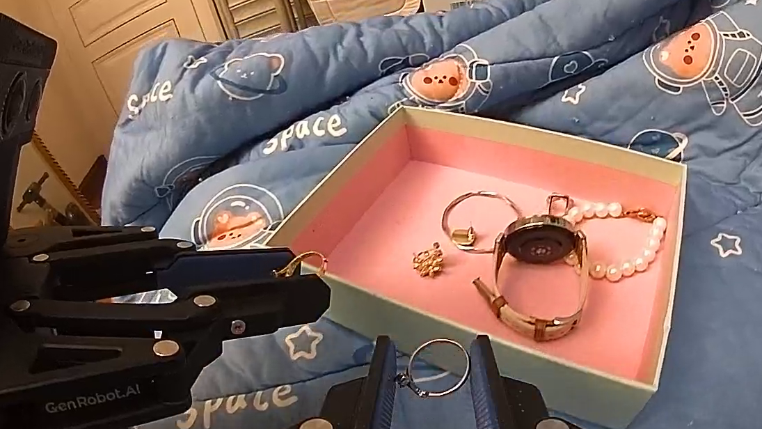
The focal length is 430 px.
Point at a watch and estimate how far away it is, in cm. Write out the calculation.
Position in the image: (549, 238)
Edges: (509, 225), (573, 328)
Size in pixels = sqrt((573 - 509)^2 + (328 - 225)^2) = 121 px
Actual size: about 6.4 cm
Depth = focal length * actual size / size in pixels = 430 * 6.4 / 121 = 22.7 cm
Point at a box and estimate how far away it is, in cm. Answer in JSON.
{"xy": [379, 207], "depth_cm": 30.0}
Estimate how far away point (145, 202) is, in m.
0.327
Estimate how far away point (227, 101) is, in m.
0.305
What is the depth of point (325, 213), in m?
0.257
